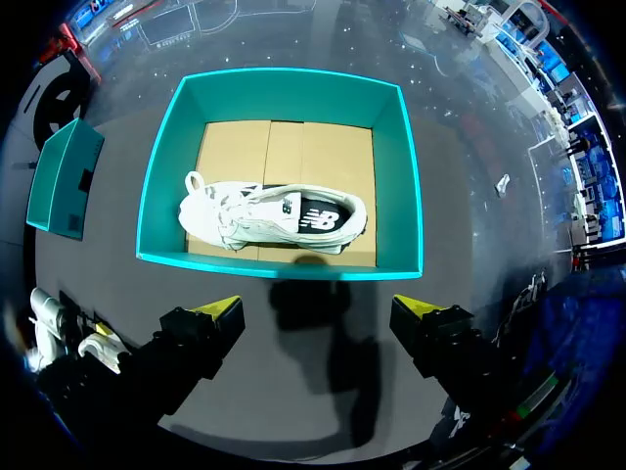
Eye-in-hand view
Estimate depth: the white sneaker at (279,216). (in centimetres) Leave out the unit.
25.3
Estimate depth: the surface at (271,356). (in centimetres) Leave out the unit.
31.9
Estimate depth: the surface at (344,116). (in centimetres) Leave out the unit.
36.3
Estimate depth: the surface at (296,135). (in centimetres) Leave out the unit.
37.8
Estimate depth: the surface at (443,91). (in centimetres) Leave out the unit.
47.1
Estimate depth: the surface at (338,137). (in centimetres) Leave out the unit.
38.8
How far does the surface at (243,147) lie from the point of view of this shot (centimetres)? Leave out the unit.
36.1
